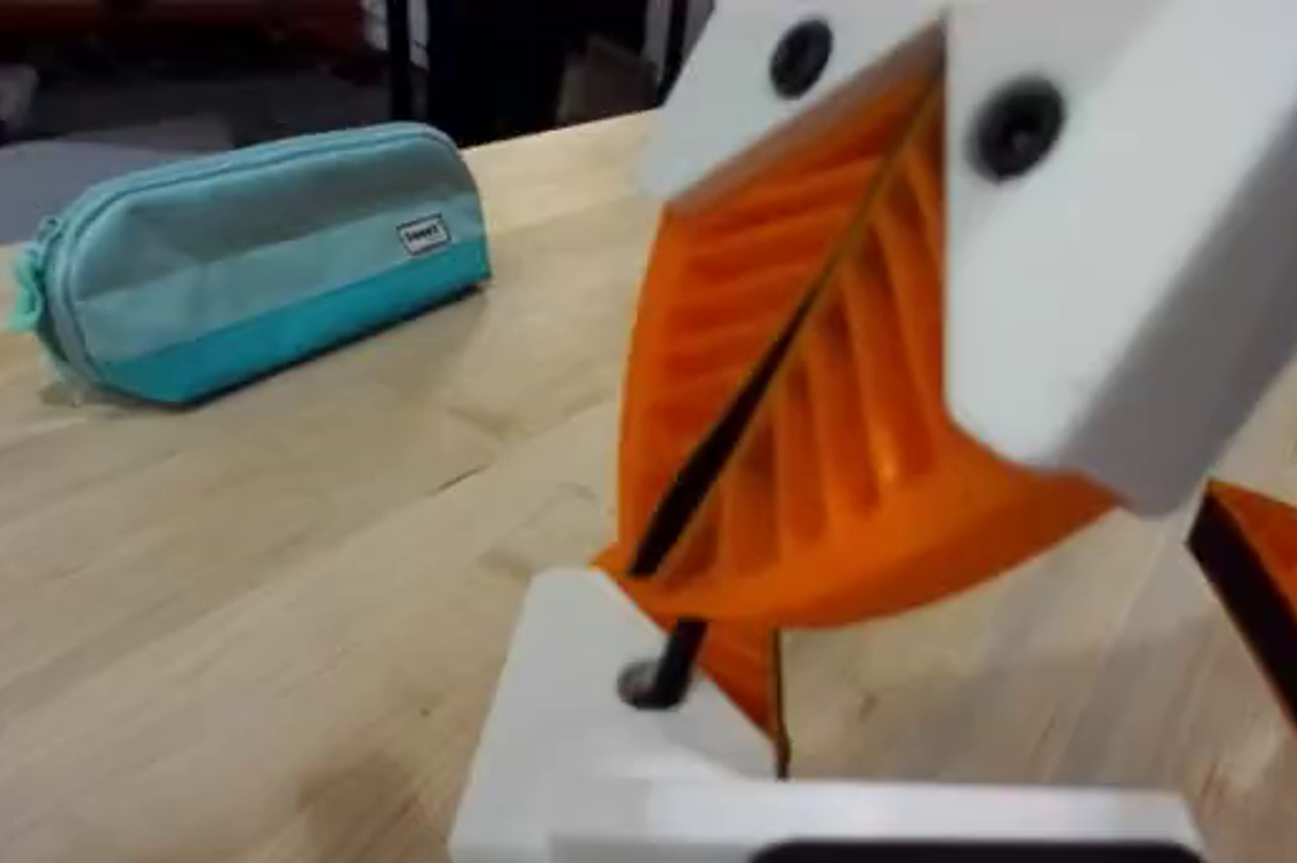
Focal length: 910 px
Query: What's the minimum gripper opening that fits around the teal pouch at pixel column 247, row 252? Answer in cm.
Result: about 10.1 cm
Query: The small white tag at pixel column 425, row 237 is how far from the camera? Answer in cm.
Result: about 49.3 cm
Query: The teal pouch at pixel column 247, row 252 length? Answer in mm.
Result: about 217 mm
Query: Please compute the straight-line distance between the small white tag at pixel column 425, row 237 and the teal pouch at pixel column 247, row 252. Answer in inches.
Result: about 3.7 in
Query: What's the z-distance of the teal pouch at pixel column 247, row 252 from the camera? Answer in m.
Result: about 0.423 m
